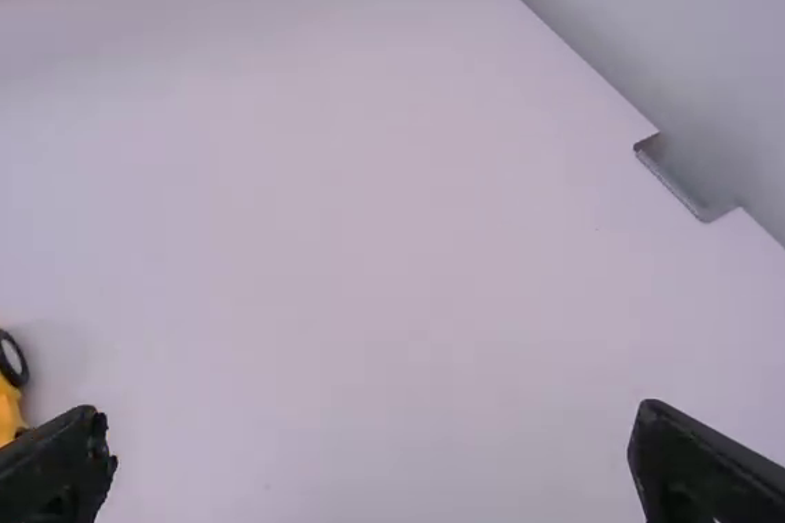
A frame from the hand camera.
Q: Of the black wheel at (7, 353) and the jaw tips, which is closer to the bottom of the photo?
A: the jaw tips
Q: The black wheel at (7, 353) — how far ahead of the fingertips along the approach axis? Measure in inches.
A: 4.5
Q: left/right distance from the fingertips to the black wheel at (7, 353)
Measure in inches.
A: left 6.1
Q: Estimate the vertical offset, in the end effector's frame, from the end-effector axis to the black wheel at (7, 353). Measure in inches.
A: down 2.9
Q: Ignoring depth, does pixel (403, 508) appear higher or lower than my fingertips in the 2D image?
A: lower
